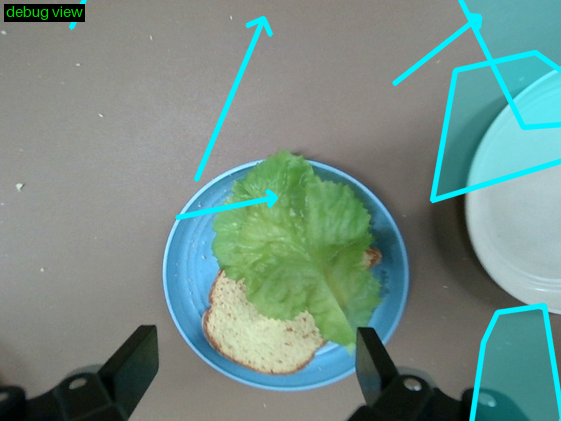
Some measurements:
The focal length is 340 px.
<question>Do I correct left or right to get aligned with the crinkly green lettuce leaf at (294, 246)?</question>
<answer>right</answer>
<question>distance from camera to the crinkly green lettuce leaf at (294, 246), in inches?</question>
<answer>9.9</answer>
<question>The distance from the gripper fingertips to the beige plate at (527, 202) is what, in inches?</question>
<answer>9.7</answer>
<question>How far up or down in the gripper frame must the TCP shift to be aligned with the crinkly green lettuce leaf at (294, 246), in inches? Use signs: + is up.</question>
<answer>0.9</answer>
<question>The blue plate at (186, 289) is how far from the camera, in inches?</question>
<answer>11.5</answer>
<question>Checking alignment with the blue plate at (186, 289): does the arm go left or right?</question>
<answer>left</answer>
